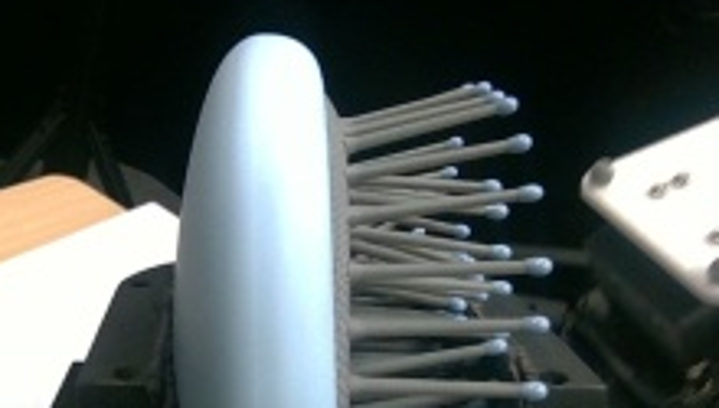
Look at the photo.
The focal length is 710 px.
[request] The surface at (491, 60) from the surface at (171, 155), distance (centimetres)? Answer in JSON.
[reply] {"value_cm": 71.4}
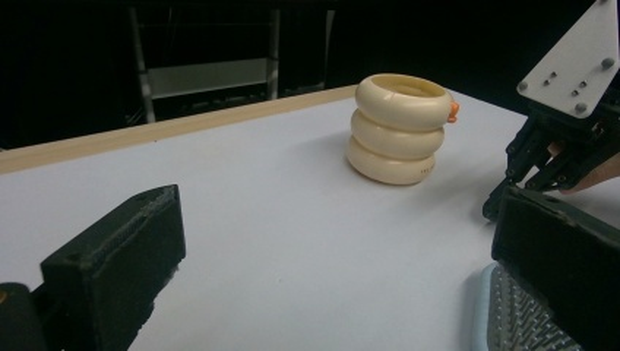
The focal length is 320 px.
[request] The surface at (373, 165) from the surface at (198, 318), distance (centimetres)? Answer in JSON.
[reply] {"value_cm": 22.1}
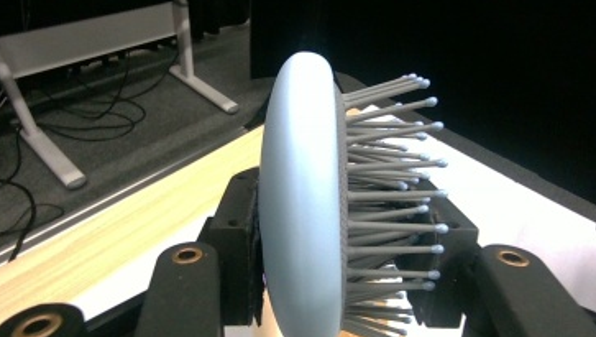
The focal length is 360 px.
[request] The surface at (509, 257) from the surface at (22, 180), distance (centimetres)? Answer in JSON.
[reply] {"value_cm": 155.2}
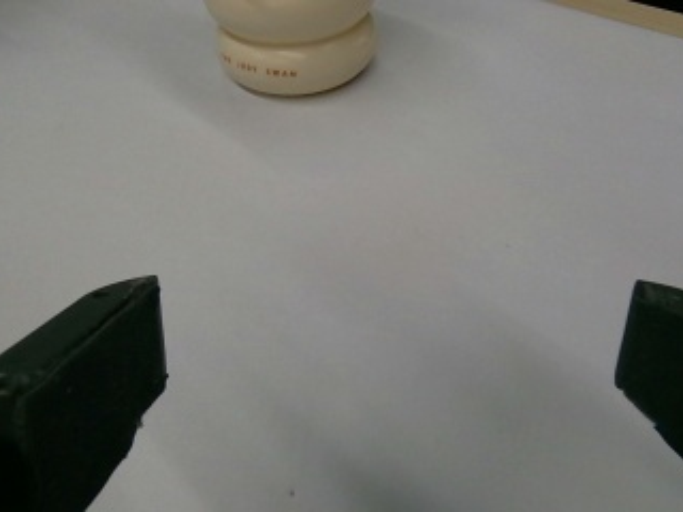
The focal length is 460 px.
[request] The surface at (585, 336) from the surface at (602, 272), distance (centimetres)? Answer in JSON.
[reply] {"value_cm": 3.5}
